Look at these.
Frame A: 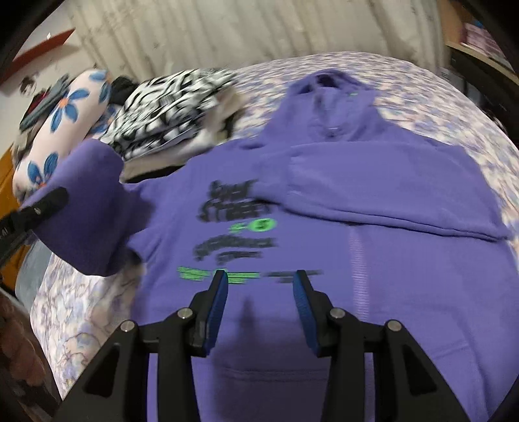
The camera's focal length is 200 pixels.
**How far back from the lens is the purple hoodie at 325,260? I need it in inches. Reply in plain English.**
The depth is 7.0 in.

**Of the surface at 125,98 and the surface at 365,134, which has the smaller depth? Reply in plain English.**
The surface at 365,134, I think.

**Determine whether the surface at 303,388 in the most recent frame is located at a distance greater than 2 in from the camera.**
yep

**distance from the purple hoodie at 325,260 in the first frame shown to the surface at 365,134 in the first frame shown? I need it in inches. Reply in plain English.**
Straight line: 9.1 in.

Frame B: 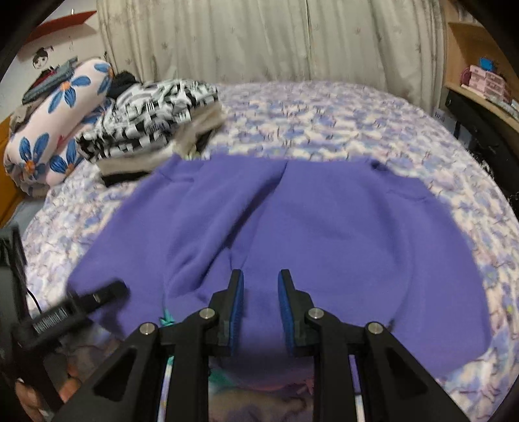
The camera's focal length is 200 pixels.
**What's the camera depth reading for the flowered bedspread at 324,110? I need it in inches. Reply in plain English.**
Its depth is about 20.3 in.

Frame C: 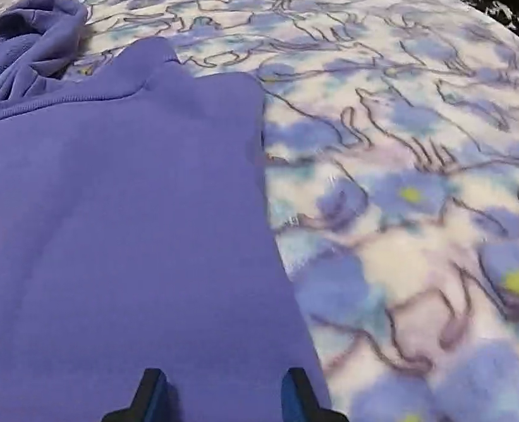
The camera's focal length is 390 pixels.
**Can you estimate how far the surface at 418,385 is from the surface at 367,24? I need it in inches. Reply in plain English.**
14.8 in or so.

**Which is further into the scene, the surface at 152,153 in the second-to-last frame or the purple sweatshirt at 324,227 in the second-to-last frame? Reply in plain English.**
The surface at 152,153 in the second-to-last frame is deeper.

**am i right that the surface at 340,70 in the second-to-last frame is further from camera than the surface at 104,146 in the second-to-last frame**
yep

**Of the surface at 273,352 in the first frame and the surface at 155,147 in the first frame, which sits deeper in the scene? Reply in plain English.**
The more distant is the surface at 155,147 in the first frame.

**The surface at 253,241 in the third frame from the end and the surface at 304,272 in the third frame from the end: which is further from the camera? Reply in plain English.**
The surface at 253,241 in the third frame from the end is further away.

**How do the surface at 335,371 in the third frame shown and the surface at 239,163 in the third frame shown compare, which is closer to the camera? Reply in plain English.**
Should be the surface at 335,371 in the third frame shown.

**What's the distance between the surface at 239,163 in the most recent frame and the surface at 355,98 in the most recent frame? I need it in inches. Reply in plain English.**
About 5.0 in.

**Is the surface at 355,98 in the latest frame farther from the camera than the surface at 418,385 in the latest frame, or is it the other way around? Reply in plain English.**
The surface at 355,98 in the latest frame, I'd say.

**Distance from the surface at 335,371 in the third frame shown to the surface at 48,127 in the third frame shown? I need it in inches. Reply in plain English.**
8.5 in or so.

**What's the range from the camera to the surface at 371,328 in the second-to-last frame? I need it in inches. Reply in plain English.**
Looks like 2.5 in.

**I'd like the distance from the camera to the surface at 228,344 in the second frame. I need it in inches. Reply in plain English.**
Roughly 2.5 in.

